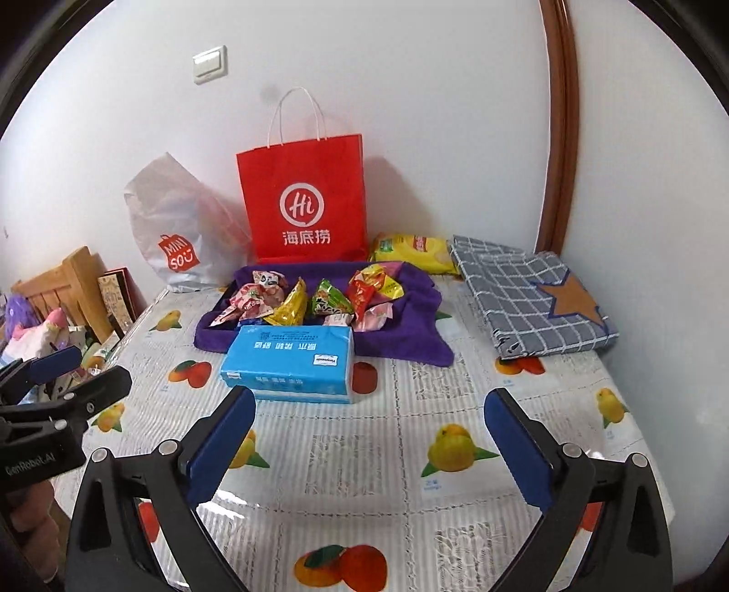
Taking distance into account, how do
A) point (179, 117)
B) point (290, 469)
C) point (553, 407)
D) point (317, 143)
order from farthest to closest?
point (179, 117) → point (317, 143) → point (553, 407) → point (290, 469)

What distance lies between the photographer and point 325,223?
0.490 m

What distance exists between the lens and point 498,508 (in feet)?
0.663

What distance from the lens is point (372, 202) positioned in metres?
0.591

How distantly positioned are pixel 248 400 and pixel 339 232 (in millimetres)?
435

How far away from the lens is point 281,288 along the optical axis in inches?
18.49

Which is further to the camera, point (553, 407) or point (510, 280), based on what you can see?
point (510, 280)

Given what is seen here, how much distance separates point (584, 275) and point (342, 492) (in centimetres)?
62.0

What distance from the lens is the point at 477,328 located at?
42.2 centimetres

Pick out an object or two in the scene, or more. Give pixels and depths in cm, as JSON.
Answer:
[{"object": "yellow chip bag", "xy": [415, 251], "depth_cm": 55.4}, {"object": "blue tissue pack", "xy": [291, 361], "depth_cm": 30.1}, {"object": "purple towel", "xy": [410, 313], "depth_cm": 40.4}, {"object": "red paper bag", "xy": [303, 201], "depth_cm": 46.6}, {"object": "folded checked cloth", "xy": [532, 301], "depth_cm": 44.4}, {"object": "white plastic bag", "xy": [177, 237], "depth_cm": 44.3}]

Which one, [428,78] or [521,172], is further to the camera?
[521,172]

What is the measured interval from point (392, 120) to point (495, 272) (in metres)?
0.380

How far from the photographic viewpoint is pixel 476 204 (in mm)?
588

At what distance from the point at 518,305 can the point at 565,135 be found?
435mm

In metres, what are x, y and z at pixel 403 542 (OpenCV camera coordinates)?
(0.029, 0.210, 0.188)

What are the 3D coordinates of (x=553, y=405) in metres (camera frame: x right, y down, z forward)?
(0.237, 0.124, 0.291)

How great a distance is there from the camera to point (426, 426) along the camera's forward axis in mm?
293

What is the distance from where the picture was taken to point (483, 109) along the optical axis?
1.501ft
